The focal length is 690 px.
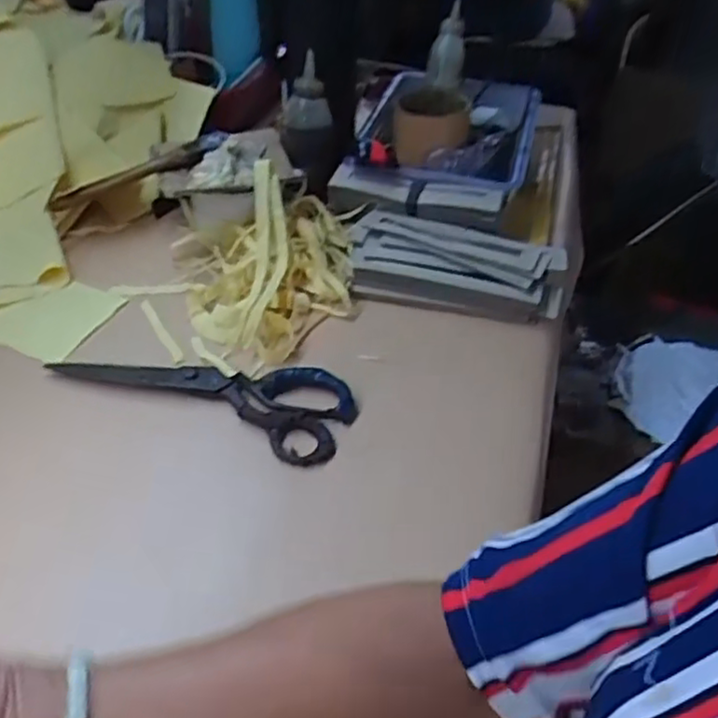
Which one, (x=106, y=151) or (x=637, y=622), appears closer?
(x=637, y=622)

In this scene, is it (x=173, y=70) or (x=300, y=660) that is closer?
(x=300, y=660)

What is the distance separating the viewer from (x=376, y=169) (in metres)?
0.637

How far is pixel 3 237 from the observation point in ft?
1.998

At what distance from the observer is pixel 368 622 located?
304mm

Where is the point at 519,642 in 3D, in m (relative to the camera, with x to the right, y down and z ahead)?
(0.065, 0.115, 0.278)

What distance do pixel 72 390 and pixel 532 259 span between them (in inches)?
15.15

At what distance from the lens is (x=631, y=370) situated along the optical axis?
75.3 centimetres

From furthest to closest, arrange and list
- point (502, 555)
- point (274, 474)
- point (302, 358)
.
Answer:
point (302, 358) → point (274, 474) → point (502, 555)

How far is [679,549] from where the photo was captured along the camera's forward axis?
0.776 ft

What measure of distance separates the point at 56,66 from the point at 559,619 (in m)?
0.714

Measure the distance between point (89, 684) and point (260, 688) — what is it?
0.069 meters

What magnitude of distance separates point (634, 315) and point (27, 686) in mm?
846

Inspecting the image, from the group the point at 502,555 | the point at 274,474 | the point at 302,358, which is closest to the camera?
the point at 502,555

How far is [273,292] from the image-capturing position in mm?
572

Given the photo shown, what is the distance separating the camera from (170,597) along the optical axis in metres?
0.497

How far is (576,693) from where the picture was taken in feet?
0.927

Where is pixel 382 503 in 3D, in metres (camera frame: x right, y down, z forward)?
(0.017, 0.103, 0.489)

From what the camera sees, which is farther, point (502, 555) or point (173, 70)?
point (173, 70)

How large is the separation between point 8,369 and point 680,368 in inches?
25.99

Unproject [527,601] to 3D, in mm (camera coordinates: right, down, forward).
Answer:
(68, 98, 280)

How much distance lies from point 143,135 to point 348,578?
50.9 centimetres

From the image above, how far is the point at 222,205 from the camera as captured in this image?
61.5 centimetres
